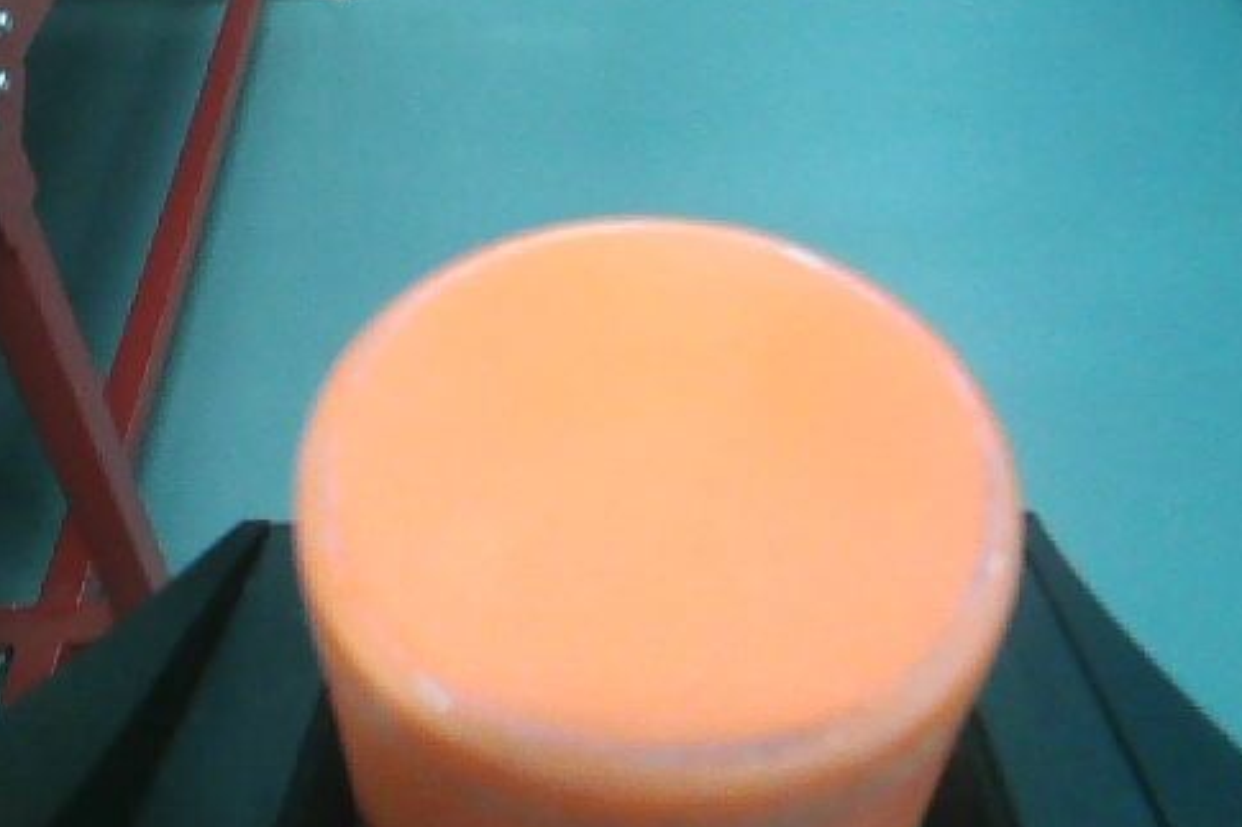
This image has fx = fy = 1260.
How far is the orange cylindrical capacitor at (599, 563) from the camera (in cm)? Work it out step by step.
Real span ≈ 4.9 cm
Edges: (298, 563), (1020, 563)
Span in the image = 1020 − 298 = 722 px
Depth = focal length × real span ÷ span in the image = 1260 × 4.9 ÷ 722 = 8.6 cm
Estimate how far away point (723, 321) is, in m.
0.102
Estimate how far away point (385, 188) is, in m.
1.729
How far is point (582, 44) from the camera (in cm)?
199.3
